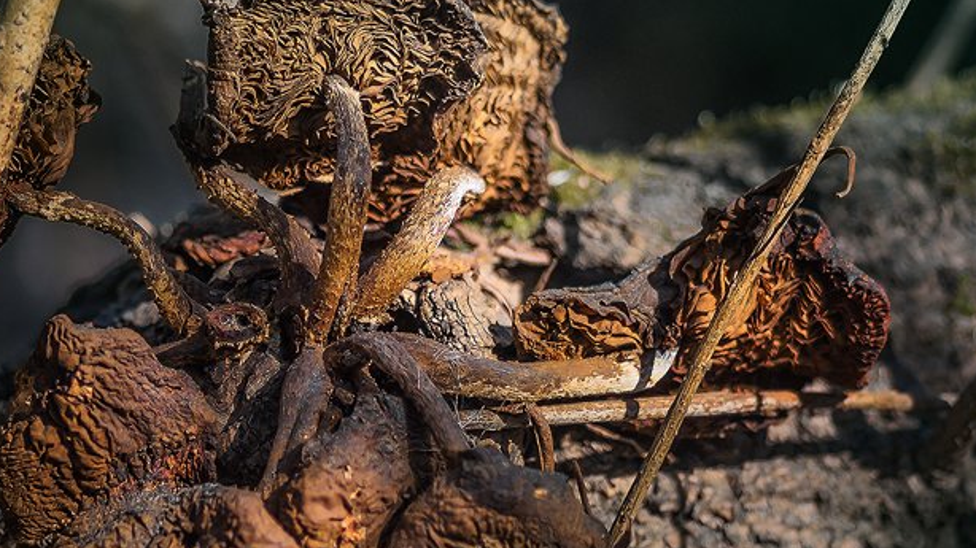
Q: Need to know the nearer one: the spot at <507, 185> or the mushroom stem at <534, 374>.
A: Looks like the mushroom stem at <534, 374>.
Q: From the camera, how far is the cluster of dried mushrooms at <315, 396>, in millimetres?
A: It's roughly 175 millimetres from the lens.
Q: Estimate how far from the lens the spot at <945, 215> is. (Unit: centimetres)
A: The depth is 26.4 centimetres.
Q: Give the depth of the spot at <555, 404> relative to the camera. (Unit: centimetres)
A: I'd estimate 19.7 centimetres.
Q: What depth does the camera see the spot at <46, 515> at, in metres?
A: About 0.178 metres.
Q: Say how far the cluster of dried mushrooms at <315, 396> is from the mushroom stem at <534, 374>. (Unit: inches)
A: Just about 1.1 inches.
